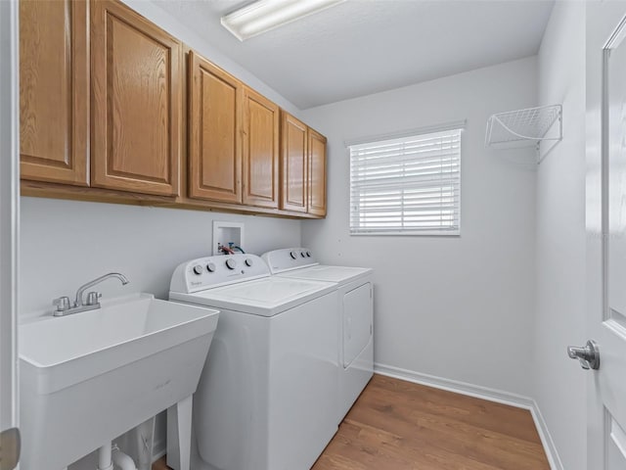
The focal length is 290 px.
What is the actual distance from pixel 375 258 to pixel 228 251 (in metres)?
1.31

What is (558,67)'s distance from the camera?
1575 millimetres

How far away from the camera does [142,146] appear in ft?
4.08

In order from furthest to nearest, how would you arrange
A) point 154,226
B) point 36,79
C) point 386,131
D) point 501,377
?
point 386,131, point 501,377, point 154,226, point 36,79

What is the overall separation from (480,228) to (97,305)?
8.19 ft

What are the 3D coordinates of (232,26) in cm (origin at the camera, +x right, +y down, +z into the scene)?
(-49, -126, 177)

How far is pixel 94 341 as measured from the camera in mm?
1261

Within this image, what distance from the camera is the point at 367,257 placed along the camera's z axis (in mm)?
2688

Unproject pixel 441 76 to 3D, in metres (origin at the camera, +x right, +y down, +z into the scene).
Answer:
(1.05, -1.29, 2.38)

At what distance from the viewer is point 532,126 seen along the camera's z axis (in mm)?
2020

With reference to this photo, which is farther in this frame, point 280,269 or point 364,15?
point 280,269

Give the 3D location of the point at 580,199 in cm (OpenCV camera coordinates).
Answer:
(114, -15, 125)

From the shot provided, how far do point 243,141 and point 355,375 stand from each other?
1.81 meters

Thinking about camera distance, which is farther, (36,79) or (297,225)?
(297,225)

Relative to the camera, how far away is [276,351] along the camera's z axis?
129 cm

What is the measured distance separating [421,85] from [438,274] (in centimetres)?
160

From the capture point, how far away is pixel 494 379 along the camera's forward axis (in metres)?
2.21

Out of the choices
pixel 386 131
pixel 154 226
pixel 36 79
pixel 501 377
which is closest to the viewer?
pixel 36 79

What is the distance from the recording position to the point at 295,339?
1.42 metres

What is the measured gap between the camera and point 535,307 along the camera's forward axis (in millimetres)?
2072

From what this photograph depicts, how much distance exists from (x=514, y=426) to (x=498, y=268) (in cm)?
105

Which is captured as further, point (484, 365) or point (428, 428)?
point (484, 365)

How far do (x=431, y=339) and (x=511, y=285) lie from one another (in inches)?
29.1
